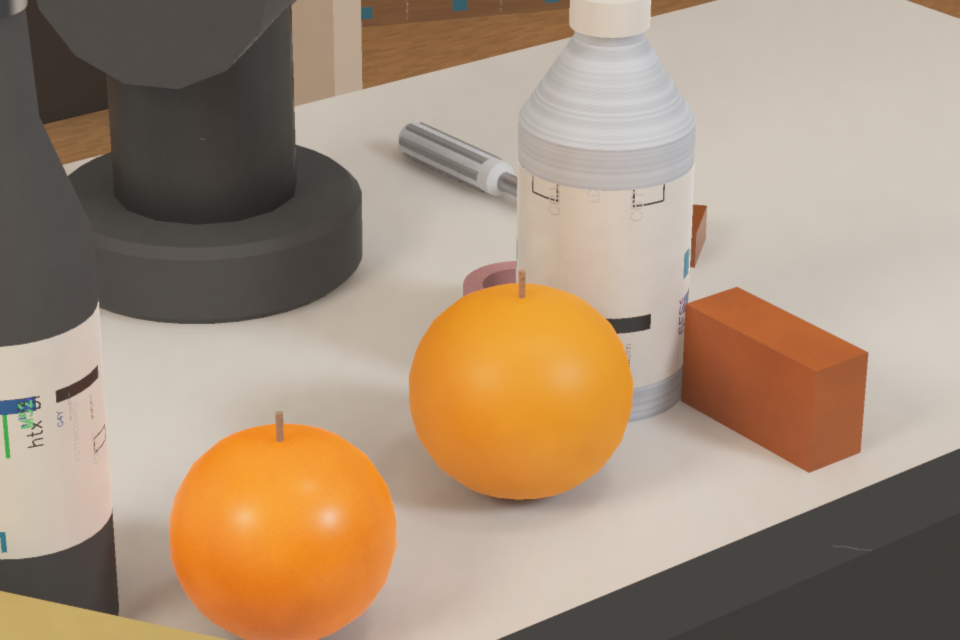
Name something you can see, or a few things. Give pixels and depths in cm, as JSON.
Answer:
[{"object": "screwdriver", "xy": [457, 159], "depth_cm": 117.5}, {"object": "block", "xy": [774, 378], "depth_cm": 93.0}]

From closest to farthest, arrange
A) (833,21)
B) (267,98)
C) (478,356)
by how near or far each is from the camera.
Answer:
(478,356) → (267,98) → (833,21)

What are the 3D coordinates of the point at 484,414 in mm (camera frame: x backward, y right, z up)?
(-868, 2, -33)

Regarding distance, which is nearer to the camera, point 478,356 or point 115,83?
point 478,356

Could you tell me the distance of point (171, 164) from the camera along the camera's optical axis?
103.9cm

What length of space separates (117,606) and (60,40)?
2.697 meters

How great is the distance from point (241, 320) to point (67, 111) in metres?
2.515

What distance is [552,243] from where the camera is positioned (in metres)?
0.937

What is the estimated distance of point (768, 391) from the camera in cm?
93.5

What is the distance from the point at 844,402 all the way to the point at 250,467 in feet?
0.814

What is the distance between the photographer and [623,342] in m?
0.948

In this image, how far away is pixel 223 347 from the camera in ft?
3.353

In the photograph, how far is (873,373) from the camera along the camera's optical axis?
100.3 centimetres

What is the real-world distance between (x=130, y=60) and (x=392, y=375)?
0.165 meters

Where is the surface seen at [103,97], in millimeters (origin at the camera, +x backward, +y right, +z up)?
(-3523, -532, 315)

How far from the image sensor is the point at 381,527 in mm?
802

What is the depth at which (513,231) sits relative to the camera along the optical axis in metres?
1.131

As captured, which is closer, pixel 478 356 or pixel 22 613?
pixel 22 613
